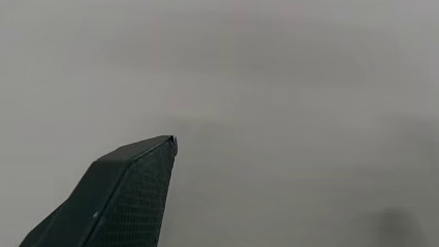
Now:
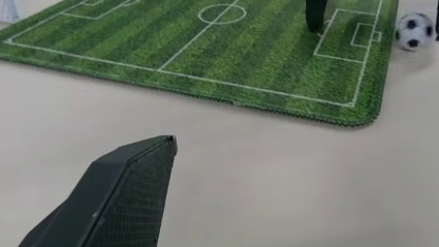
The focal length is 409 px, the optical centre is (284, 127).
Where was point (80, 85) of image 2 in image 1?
out of view
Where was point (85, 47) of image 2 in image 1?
out of view
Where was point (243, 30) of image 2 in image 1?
out of view
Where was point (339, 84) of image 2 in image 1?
out of view
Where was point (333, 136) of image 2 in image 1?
out of view
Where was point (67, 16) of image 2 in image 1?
out of view
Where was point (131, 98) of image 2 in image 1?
out of view
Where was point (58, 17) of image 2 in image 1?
out of view
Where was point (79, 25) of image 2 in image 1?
out of view
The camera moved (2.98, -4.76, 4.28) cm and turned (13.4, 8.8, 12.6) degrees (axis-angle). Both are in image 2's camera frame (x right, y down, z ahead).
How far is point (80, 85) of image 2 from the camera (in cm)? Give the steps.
Same point in image 1: out of view, so can't triangulate
Depth ≈ 21.6 cm
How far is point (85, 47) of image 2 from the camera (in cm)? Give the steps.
Same point in image 1: out of view, so can't triangulate
Depth ≈ 24.2 cm
